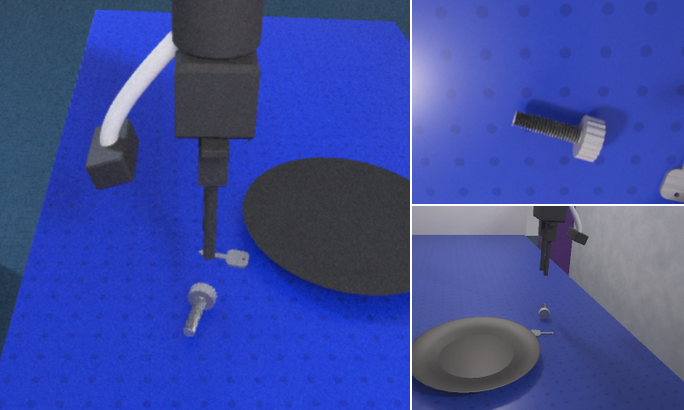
[request] So how far away from us is the bolt at (581, 136) in this picture?
[reply] about 0.190 m
[request] If I drew a straight line from the bolt at (581, 136) to the surface at (581, 113), how long would it be?
[reply] about 0.022 m
[request] how far away is the surface at (581, 113) from the camera in this shot
[reply] about 0.206 m
[request] What's the camera's distance to the surface at (557, 29)?
[reply] about 0.191 m
[request] how far between the surface at (531, 88) and the surface at (557, 29)
[reply] about 0.042 m
[request] depth of the surface at (445, 127)
[reply] about 0.208 m
